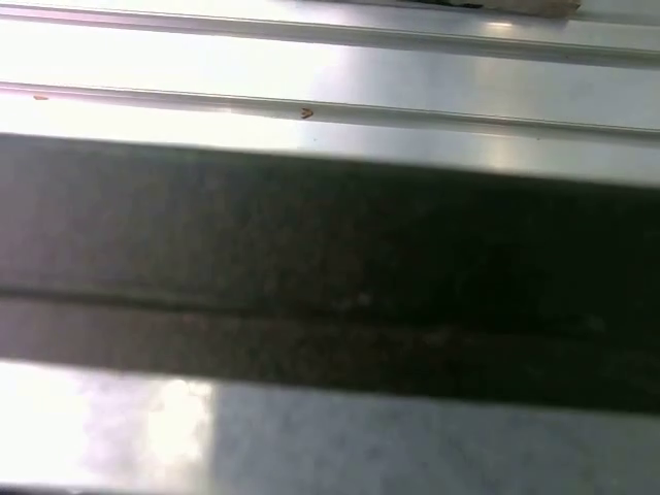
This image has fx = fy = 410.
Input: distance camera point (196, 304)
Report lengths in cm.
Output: 19.2 centimetres
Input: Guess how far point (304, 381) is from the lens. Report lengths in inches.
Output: 7.4 inches
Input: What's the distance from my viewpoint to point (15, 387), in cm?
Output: 16.9 centimetres
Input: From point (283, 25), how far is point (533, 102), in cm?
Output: 13.2 centimetres
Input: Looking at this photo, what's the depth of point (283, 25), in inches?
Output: 8.1 inches
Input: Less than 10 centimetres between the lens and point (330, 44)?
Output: No
